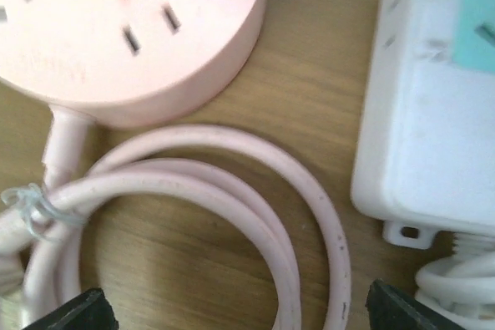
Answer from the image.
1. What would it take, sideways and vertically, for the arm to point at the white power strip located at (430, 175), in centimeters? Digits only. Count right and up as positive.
[5.1, 3.8]
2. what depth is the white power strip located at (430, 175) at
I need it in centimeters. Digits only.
8.7
